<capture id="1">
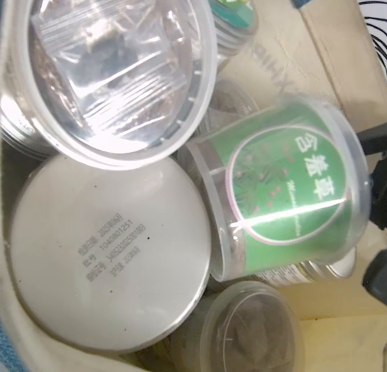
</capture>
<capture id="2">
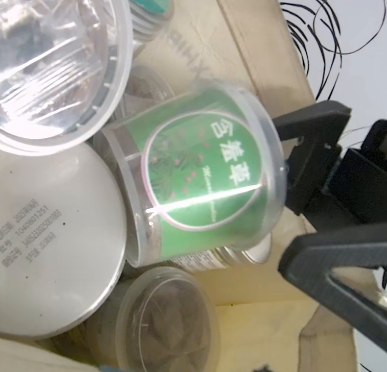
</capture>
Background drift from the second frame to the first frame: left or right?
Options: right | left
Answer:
right
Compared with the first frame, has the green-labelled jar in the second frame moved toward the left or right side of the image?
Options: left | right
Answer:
left
